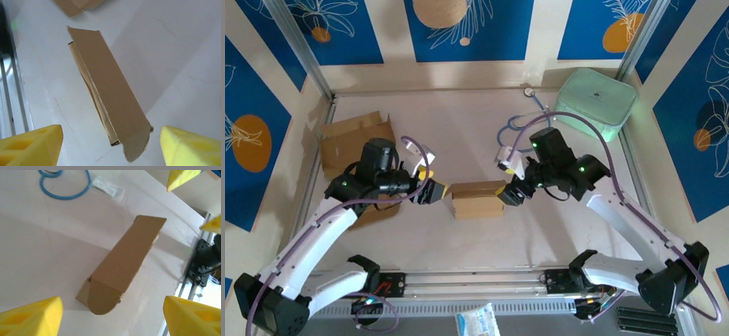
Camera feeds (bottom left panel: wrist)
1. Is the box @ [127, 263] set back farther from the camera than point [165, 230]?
no
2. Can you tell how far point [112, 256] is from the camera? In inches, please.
7.2
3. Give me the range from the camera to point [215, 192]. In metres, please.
0.588
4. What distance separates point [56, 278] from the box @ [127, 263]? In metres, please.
0.197
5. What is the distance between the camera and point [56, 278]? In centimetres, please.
29.9
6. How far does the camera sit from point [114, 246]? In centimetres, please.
19.7
